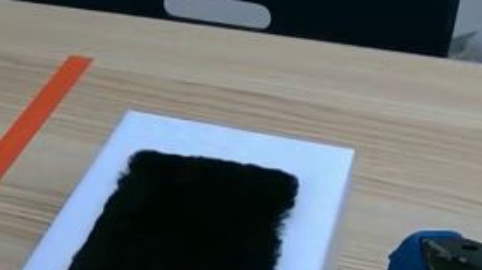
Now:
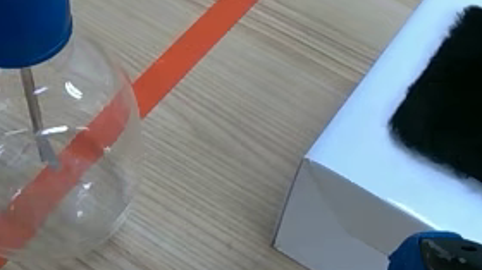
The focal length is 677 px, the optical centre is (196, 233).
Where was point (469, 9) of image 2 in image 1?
[136, 155]
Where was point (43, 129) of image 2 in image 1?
out of view
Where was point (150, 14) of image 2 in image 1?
out of view
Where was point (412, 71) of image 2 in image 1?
[79, 237]
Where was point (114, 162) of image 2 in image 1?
out of view
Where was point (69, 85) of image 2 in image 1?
out of view
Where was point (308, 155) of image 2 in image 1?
out of view
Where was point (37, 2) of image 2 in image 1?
out of view
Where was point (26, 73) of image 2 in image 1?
out of view
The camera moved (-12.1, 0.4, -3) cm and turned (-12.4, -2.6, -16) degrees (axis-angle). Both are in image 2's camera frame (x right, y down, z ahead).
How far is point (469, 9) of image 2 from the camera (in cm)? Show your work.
Match in image 1: (136, 155)
Lens distortion: small
Corrected for the turn = (136, 155) rotated by (12.4, 2.6, 16) degrees = (210, -8)
Parallax in x = 210 - 469 = -259 px
Pixels from centre = 210 - 196 = 14 px
Depth = (focal length * move right - pixels from centre * move ahead) / parallax = (677 * (-12.1) - 14 * (-3)) / (-259) = (-8191.7 - (-42)) / (-259) = -8149.7 / (-259) = 31.5 cm
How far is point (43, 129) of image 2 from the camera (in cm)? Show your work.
Match in image 1: out of view, so can't triangulate
Depth ~ 25.5 cm
